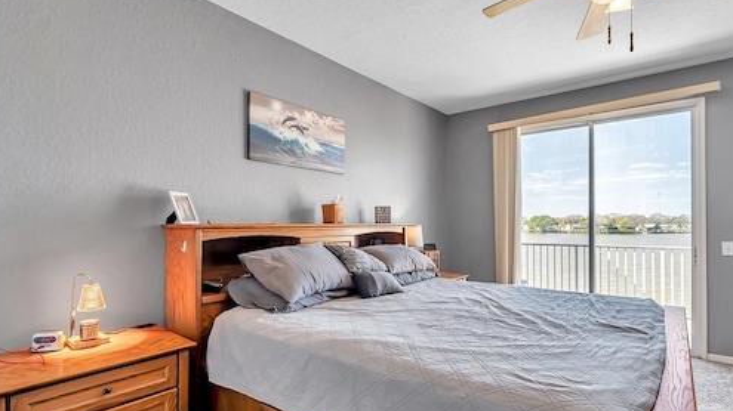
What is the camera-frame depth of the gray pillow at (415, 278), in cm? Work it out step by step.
Opposite edges: (397, 280), (437, 275)
Physical span across the view ~ 31.3 cm
Apparent span = sqrt((437 - 397)**2 + (280 - 275)**2) = 40 px
Focal length ~ 380 px
Depth = focal length * physical span / apparent span = 380 * 31.3 / 40 = 297.4 cm
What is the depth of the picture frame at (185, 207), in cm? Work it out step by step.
Opposite edges: (183, 191), (183, 224)
Physical span across the view ~ 18.5 cm
Apparent span = 224 - 191 = 33 px
Depth = focal length * physical span / apparent span = 380 * 18.5 / 33 = 213.0 cm
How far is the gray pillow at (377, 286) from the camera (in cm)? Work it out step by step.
Opposite edges: (354, 287), (399, 282)
Physical span across the view ~ 28.2 cm
Apparent span = sqrt((399 - 354)**2 + (287 - 282)**2) = 45 px
Depth = focal length * physical span / apparent span = 380 * 28.2 / 45 = 238.1 cm
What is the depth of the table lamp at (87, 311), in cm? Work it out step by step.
Opposite edges: (83, 273), (83, 349)
Physical span across the view ~ 34.3 cm
Apparent span = 349 - 273 = 76 px
Depth = focal length * physical span / apparent span = 380 * 34.3 / 76 = 171.5 cm
